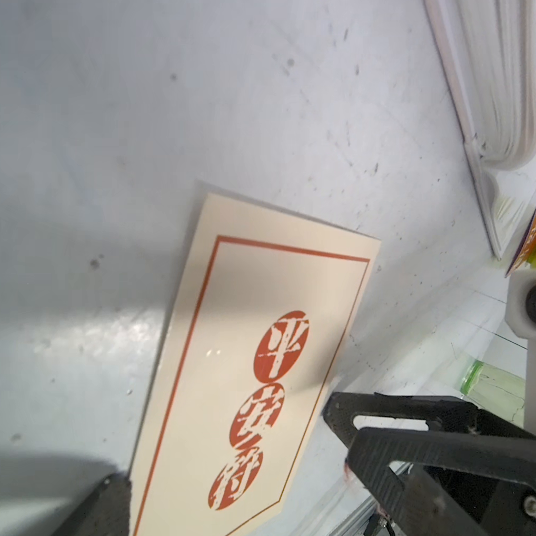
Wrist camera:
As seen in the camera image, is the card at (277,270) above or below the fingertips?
Above.
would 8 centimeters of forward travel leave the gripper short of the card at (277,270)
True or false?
False.
